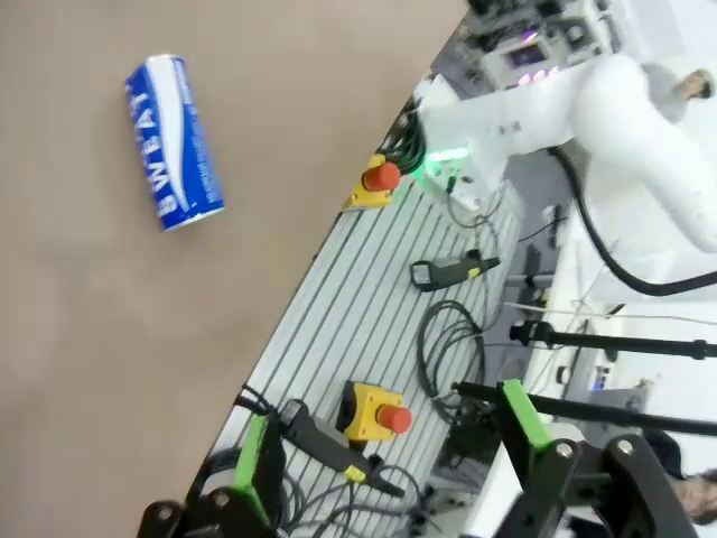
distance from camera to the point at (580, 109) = 44 centimeters
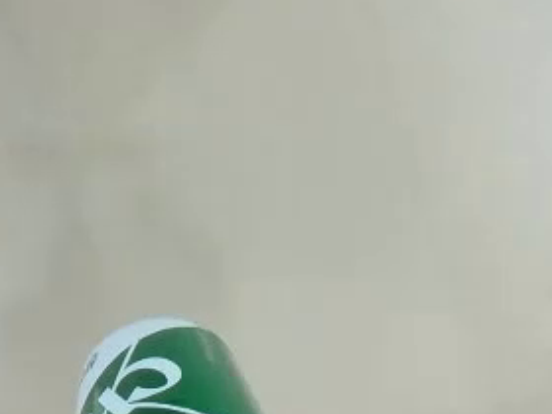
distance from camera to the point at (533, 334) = 56 centimeters
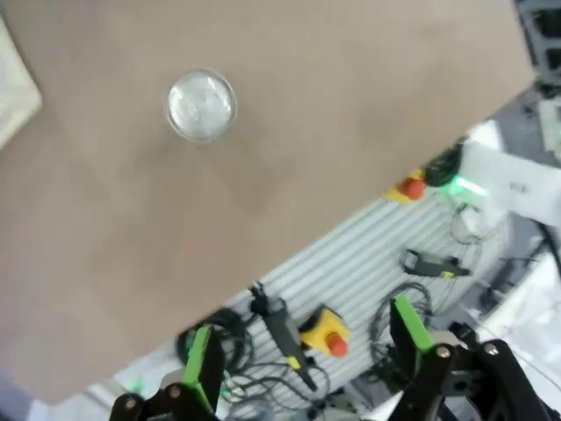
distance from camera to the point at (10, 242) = 31 centimeters
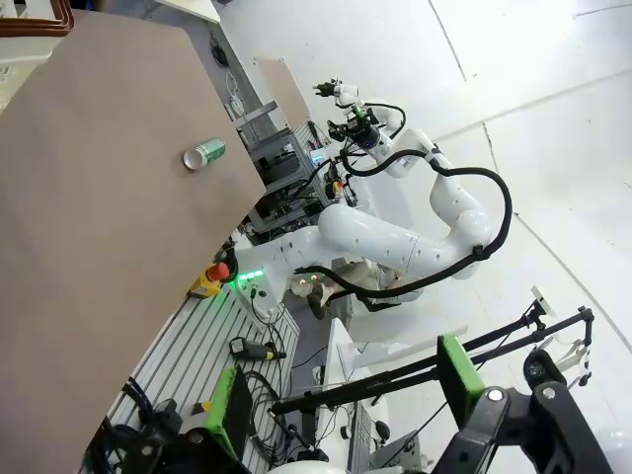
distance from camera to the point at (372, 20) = 359 centimeters
